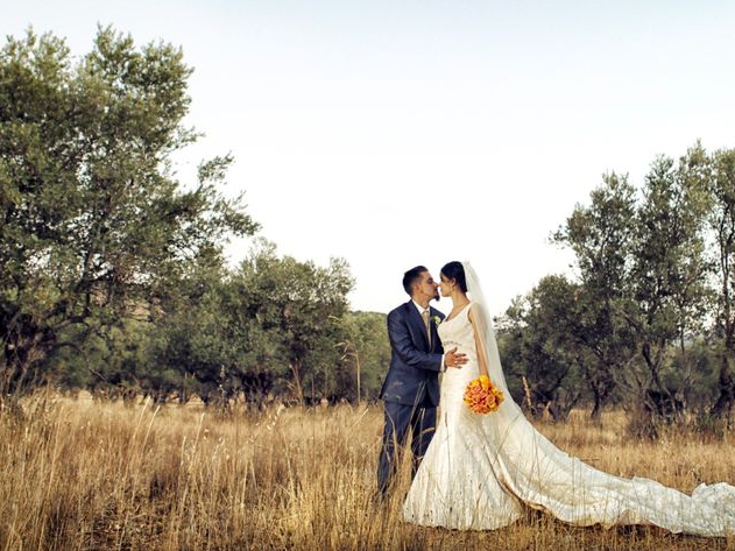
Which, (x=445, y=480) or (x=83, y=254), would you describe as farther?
(x=83, y=254)

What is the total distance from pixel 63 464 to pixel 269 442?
272 cm

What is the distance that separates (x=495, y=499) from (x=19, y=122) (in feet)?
45.9

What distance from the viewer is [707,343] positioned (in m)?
19.1

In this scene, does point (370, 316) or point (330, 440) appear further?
point (370, 316)

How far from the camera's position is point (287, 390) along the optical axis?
35693 millimetres

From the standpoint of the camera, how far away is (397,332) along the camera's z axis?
7.69 meters

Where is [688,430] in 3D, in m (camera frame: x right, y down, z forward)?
(7.08, 3.41, 14.57)

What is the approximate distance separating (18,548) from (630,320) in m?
17.7

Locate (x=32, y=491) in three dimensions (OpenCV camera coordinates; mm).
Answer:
(-2600, 1670, 5142)

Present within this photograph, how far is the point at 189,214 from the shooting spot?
17.8m

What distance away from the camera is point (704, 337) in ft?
63.1

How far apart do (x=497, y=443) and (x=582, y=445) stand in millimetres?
8913

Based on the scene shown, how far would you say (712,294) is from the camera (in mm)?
18334

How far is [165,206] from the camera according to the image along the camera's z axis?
681 inches

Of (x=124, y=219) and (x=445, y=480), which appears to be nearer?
(x=445, y=480)

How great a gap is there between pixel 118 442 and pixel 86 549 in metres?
3.90

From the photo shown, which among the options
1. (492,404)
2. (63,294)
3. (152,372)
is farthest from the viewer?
(152,372)

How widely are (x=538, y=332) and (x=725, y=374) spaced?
35.4 ft

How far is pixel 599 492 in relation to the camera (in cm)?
662

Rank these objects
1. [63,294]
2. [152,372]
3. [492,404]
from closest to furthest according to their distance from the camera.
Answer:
[492,404]
[63,294]
[152,372]

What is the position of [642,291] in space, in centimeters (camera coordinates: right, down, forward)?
(794, 47, 1913)

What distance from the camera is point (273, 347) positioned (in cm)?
2812
